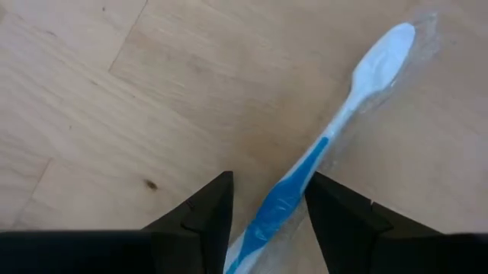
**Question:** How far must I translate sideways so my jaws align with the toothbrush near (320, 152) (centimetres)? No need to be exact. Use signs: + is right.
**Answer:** +2

